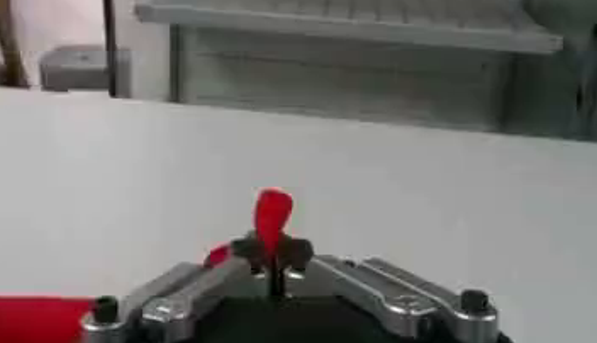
**Give me the difference in range between the surface at 117,175 and the surface at 509,296, the first being farther. Give it in inches. Format: JSON**
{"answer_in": 3.3}

**Depth to the surface at 273,17, please. Give it in inches. Format: JSON**
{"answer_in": 45.8}

**Is the surface at 346,192 nearer than 30 in to the camera or not? Format: JSON**
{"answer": true}

**the depth at the surface at 553,51 (inches)? Format: JSON**
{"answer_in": 45.2}

**What's the depth to the surface at 333,4 (inches)? Format: JSON**
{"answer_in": 50.6}

